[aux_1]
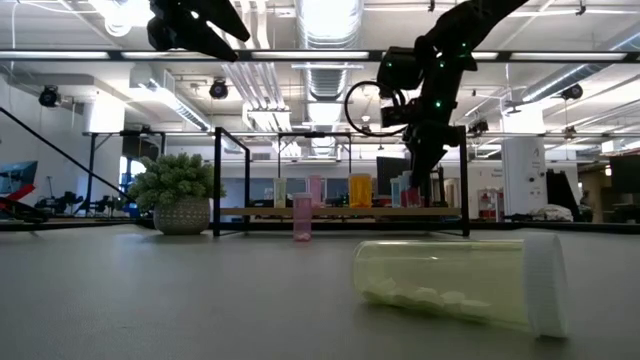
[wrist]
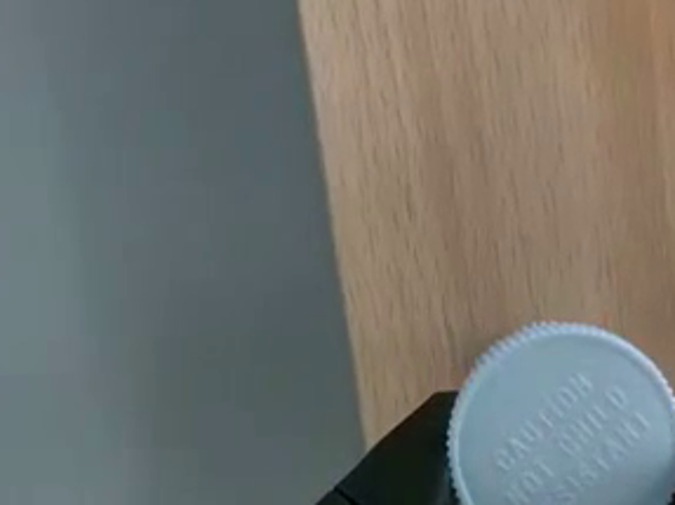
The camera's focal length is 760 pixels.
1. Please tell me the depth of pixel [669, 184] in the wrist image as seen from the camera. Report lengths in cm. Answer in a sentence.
From the lens, pixel [669, 184] in the wrist image is about 13.7 centimeters away.
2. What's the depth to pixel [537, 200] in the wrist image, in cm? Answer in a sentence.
The range from the camera to pixel [537, 200] in the wrist image is 13.7 centimeters.
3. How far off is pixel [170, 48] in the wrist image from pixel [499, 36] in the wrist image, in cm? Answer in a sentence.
Pixel [170, 48] in the wrist image lies at a distance from pixel [499, 36] in the wrist image of about 7.9 centimeters.
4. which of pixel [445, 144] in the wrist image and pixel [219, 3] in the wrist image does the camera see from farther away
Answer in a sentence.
Of pixel [445, 144] in the wrist image and pixel [219, 3] in the wrist image, the more distant from the viewpoint is pixel [219, 3] in the wrist image.
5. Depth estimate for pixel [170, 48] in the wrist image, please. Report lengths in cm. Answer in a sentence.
The distance from the camera to pixel [170, 48] in the wrist image is 18.2 centimeters.
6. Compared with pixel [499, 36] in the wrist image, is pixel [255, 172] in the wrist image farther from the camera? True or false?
True.
